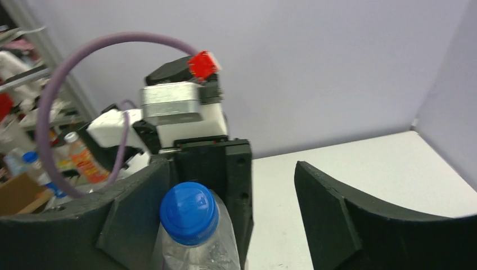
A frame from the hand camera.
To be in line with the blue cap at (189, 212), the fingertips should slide 2.1 cm to the left.
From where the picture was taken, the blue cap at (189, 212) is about 12.1 cm away.
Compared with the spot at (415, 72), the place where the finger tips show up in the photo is lower.
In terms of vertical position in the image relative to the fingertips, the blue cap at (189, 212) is further down.
